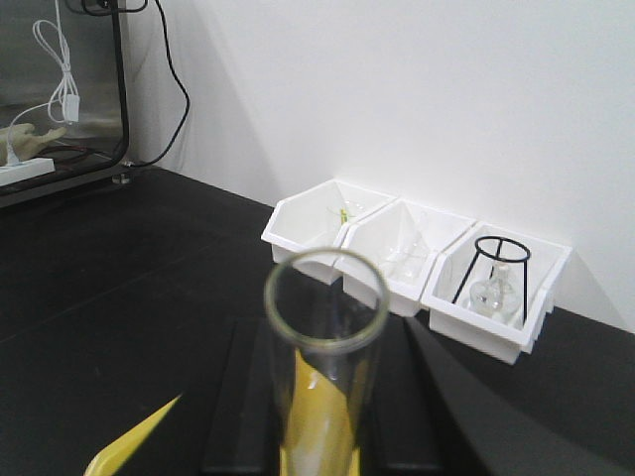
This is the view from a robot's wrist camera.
Query: What's the range from the camera to pixel (179, 197) (meters)?
Result: 1.191 m
Query: What distance separates pixel (308, 107) from the camera (meters)?
Result: 1.031 m
Query: Could you tell me how far apart pixel (308, 107) and pixel (31, 135) really are (meters)?
Result: 0.600 m
Query: Given pixel (31, 135) and pixel (78, 262), return the one farther from the camera.
Result: pixel (31, 135)
Query: whether pixel (572, 140) is farther from the viewer than pixel (56, 55)
Return a boolean.
Result: false
Query: At what distance from the camera does pixel (201, 235) appear (meters)?
Result: 1.010 m
Query: Find the real distance, not the image one, between pixel (78, 262) and pixel (201, 235). [meters]
Result: 0.231 m
